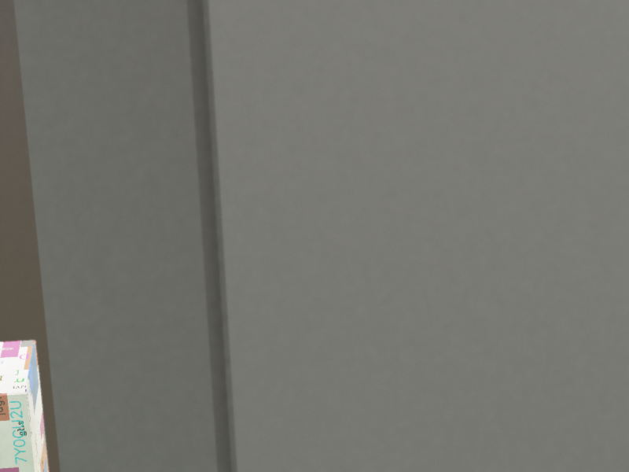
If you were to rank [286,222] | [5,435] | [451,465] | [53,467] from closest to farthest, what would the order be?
[286,222], [451,465], [5,435], [53,467]

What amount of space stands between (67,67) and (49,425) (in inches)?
92.44

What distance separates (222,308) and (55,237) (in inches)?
7.75

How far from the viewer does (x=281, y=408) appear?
17.16 inches

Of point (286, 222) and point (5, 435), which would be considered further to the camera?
point (5, 435)

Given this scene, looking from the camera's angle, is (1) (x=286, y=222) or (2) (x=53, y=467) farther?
(2) (x=53, y=467)

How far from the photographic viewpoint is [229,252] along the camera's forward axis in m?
0.418

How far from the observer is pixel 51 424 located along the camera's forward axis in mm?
2845

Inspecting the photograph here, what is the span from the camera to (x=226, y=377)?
434 mm

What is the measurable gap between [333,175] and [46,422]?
2.475 meters

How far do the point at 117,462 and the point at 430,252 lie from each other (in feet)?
0.559

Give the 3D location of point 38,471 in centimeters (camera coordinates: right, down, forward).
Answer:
(-14.0, 12.0, 94.3)

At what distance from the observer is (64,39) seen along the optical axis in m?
0.544

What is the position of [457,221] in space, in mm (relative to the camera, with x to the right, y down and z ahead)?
(34, -3, 435)

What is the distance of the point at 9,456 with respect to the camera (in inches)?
36.30

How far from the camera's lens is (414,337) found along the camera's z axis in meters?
0.442

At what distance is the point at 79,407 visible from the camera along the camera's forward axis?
618 millimetres

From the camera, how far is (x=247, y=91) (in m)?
0.407

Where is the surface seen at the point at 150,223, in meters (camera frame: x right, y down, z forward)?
(-0.042, -0.003, 0.470)

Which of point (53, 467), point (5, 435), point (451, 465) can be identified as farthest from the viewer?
point (53, 467)

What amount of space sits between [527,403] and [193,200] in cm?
10.1

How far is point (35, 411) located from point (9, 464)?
36mm
